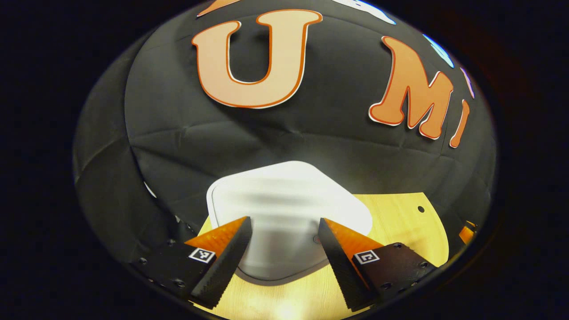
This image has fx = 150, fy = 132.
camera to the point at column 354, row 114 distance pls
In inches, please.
9 inches
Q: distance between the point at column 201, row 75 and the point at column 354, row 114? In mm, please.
305 millimeters
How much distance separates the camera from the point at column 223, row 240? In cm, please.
10 centimeters
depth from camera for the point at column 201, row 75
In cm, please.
18 centimeters
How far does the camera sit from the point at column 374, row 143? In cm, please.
28 centimeters
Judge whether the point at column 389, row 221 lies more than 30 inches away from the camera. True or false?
false
